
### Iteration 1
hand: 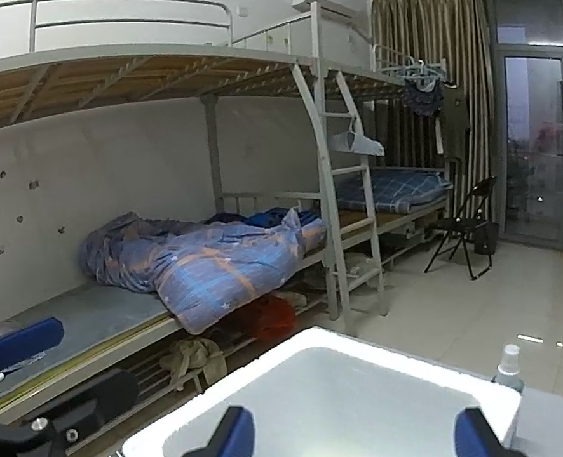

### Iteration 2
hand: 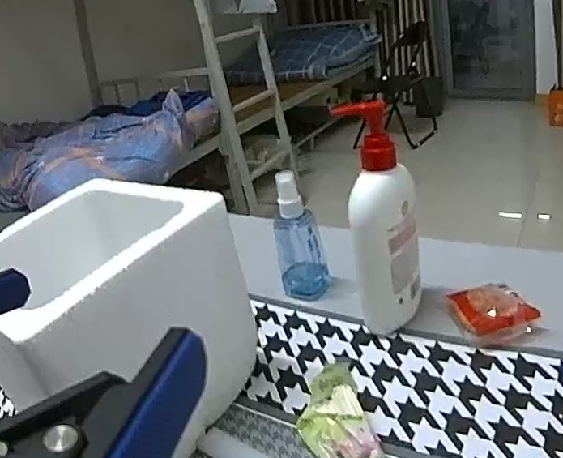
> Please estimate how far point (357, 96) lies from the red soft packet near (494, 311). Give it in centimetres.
approx. 330 cm
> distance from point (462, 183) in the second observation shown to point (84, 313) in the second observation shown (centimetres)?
approx. 236 cm
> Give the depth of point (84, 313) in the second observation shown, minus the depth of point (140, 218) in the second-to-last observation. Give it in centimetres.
-204 cm
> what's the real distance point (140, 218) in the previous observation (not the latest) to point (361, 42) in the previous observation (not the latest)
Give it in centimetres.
approx. 288 cm
